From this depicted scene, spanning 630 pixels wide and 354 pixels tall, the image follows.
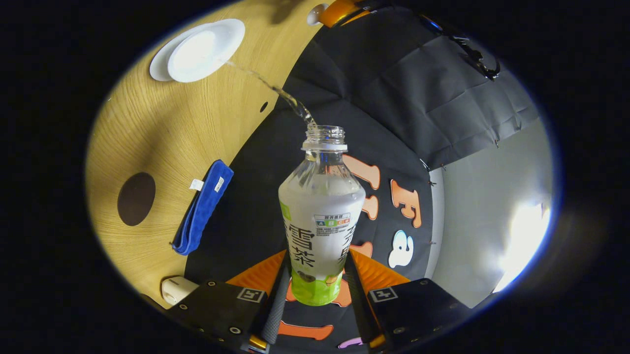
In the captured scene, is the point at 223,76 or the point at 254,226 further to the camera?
the point at 254,226

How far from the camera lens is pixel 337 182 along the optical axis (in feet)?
0.296

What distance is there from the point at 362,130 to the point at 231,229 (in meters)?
0.783

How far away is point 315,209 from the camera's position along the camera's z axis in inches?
3.27

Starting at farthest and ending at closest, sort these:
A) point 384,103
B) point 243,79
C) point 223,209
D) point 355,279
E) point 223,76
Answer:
point 384,103
point 223,209
point 243,79
point 223,76
point 355,279

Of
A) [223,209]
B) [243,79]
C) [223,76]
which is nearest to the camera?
[223,76]

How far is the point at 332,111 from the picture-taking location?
702mm

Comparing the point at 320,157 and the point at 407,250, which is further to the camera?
the point at 407,250

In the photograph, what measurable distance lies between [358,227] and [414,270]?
622 millimetres

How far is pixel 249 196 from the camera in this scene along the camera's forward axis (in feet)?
1.642

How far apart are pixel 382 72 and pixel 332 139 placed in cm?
94.3

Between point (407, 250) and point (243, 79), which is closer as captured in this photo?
point (243, 79)

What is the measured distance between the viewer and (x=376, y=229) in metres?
0.636

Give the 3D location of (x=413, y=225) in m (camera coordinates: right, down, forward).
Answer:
(0.588, 0.306, 0.795)

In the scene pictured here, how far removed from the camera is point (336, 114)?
70.8cm

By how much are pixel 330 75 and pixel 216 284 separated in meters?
0.918

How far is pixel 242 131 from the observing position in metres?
0.481

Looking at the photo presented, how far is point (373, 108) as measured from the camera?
31.73 inches

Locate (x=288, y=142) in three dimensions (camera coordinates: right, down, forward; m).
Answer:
(-0.111, -0.177, 0.611)

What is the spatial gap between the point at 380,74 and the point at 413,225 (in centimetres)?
103.5

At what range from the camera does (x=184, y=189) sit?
0.288 meters

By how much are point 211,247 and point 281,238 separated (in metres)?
0.244

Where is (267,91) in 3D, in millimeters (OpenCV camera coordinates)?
(-170, -355, 447)
